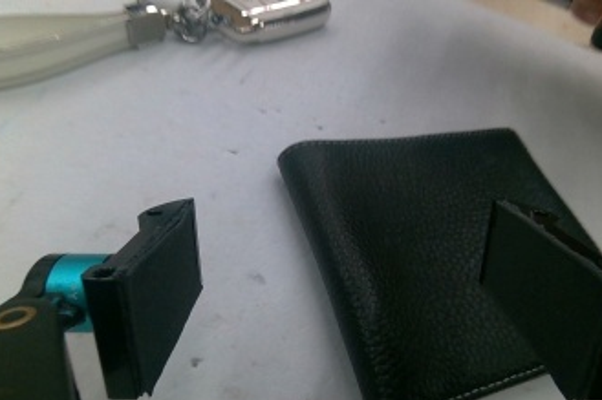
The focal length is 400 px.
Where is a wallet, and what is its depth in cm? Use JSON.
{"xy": [392, 196], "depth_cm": 14.1}
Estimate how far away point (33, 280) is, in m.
0.072
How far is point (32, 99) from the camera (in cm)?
15.6
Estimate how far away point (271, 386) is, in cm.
11.4
